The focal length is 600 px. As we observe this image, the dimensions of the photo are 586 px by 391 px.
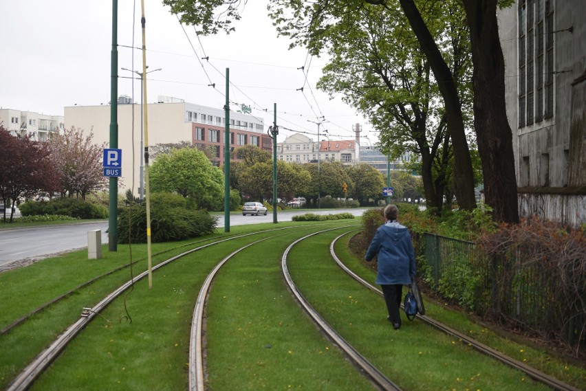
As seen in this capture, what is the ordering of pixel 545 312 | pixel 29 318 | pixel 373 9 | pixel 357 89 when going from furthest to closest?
1. pixel 357 89
2. pixel 373 9
3. pixel 29 318
4. pixel 545 312

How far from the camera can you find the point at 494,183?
36.3 ft

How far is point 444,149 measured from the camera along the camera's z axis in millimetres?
25844

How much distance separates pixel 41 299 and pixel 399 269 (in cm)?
603

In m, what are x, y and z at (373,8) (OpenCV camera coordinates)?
(2.91, -6.79, 21.64)

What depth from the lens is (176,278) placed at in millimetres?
12562

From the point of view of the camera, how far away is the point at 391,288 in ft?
25.9

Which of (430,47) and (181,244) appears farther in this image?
(181,244)

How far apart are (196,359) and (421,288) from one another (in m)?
6.49

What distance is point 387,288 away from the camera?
26.0 feet

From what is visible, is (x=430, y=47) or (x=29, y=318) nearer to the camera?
(x=29, y=318)

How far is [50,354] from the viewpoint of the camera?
627cm

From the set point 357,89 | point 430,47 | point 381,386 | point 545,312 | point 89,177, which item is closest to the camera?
point 381,386

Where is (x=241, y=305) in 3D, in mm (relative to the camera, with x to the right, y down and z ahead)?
(-826, 1750, 9484)

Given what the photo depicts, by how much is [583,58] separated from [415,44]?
18.2ft

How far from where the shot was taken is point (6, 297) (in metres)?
10.2

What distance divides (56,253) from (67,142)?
124ft

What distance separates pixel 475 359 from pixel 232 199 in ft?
227

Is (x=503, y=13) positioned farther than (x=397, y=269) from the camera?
Yes

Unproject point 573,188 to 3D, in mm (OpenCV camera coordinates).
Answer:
(7763, -191, 16516)

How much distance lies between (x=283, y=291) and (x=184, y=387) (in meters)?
5.68

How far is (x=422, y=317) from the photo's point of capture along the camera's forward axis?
8586 millimetres

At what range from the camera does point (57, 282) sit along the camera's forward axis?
38.9ft
